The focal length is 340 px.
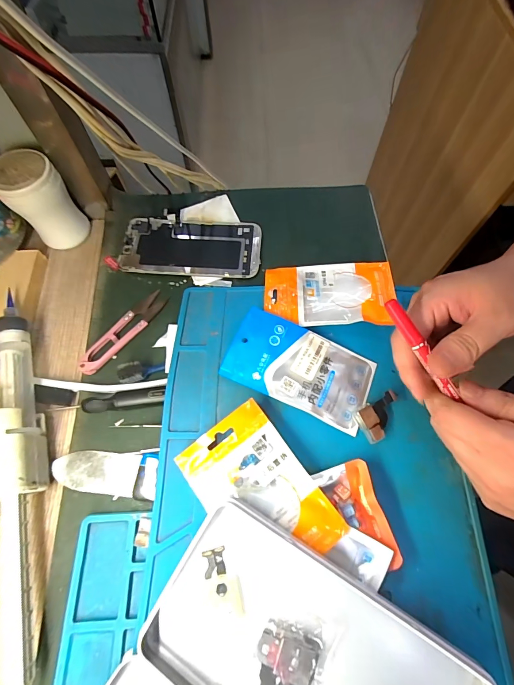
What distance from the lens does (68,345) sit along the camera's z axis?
332 mm

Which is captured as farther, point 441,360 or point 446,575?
point 446,575

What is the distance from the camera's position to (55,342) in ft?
1.09

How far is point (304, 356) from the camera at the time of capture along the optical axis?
291mm

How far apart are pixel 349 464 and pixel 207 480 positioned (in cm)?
10.8

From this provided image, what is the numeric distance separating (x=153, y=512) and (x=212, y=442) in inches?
2.66

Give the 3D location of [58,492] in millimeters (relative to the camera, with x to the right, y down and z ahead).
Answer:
(-156, 118, 282)

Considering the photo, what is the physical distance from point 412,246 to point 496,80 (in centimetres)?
40.5

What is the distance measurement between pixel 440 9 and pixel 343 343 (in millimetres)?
914

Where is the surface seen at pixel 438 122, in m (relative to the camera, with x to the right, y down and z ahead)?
(0.431, -0.522, 0.758)

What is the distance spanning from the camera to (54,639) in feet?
0.80

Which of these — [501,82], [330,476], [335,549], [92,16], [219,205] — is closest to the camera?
[335,549]

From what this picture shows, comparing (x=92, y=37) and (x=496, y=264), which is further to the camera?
(x=92, y=37)

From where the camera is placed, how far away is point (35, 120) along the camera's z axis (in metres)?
0.28

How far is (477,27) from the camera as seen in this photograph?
1.881ft

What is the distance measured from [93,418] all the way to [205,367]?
0.10 m

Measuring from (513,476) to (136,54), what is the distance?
1.02 meters

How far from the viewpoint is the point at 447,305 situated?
22.6 cm

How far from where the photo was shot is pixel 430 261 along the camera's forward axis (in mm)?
782

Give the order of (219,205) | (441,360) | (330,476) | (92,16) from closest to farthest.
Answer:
(441,360) < (330,476) < (219,205) < (92,16)

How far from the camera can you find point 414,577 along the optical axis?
24.0cm

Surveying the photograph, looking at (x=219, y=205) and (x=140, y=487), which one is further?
(x=219, y=205)

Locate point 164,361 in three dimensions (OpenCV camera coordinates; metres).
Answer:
(-0.084, 0.017, 0.316)
